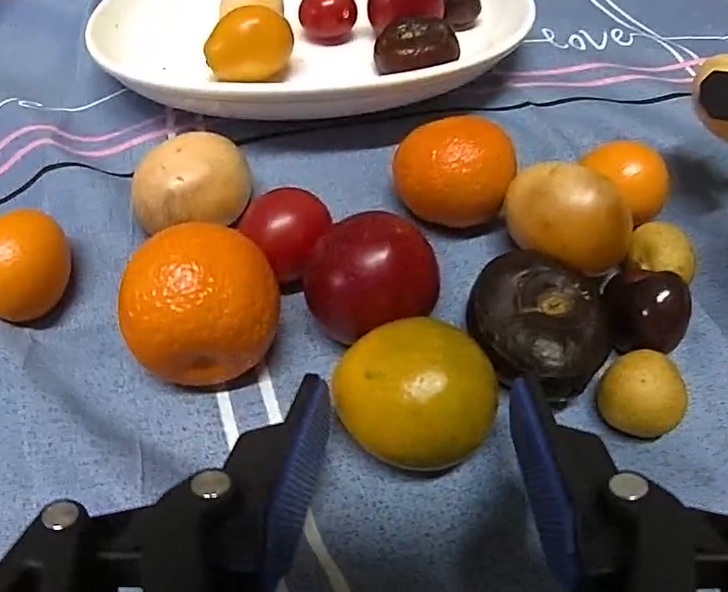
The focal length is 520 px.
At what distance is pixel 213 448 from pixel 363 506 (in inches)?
1.75

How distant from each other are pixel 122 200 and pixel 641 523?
201 millimetres

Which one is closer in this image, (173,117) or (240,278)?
(240,278)

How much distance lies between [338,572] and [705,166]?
0.786 feet

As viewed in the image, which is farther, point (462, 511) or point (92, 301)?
point (92, 301)

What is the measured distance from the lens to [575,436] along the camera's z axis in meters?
0.093

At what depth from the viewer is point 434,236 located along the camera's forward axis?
0.616ft

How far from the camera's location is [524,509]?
0.416ft

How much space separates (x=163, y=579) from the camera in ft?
0.197

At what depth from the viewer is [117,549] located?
7.2 centimetres

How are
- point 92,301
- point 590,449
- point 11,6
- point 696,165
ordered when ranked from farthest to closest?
point 11,6 > point 696,165 > point 92,301 > point 590,449

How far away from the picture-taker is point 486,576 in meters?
0.115

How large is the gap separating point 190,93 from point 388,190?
0.088m

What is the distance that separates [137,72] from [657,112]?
0.259 m

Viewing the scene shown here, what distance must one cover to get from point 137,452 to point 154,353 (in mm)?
30

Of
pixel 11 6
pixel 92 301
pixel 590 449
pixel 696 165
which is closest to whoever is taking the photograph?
pixel 590 449

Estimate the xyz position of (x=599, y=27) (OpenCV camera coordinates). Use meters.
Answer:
(0.158, -0.182, 0.294)

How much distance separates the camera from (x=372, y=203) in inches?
7.75

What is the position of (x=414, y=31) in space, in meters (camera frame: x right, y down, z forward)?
(0.022, -0.126, 0.226)

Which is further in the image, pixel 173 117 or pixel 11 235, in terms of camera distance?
pixel 173 117

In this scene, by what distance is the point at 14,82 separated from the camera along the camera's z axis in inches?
9.78

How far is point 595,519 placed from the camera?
7.2 centimetres

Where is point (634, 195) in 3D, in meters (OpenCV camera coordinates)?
(0.100, -0.036, 0.173)
